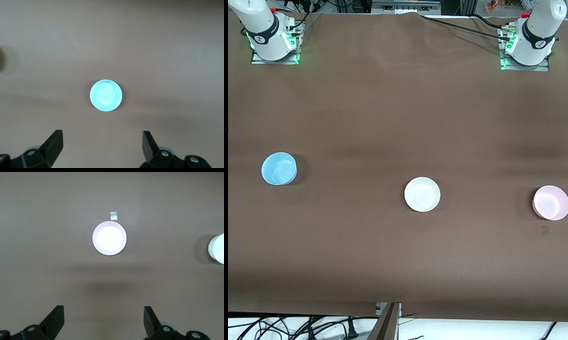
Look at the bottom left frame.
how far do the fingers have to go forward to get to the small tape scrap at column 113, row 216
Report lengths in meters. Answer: Still 0.359m.
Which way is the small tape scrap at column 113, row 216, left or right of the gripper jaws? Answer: Going by the photo, right.
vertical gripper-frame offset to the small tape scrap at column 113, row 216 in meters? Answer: You need 0.185m up.
